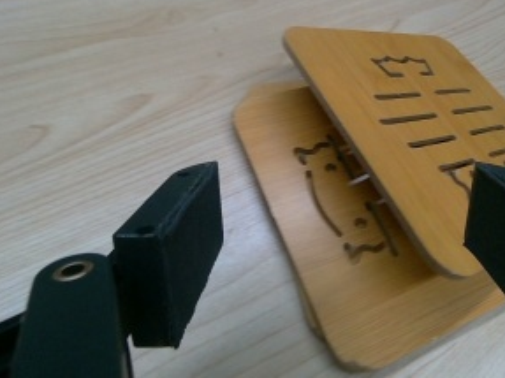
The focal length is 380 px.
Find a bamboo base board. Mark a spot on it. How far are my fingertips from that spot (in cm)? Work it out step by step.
Where the fingertips would meet: pixel (340, 189), depth ≈ 11.2 cm
Bamboo base board: pixel (384, 306), depth ≈ 15.2 cm
Forward = object depth − fingertip depth = 15.2 − 11.2 = 4.0 cm
Right of the fingertips ≈ 2.1 cm
Down from the fingertips ≈ 5.0 cm
Distance = √(forward² + right² + down²) = √(4.0² + 2.1² + 5.0²) = 6.7 cm
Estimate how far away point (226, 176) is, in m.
0.182
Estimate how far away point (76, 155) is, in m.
0.175
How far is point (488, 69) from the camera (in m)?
0.258
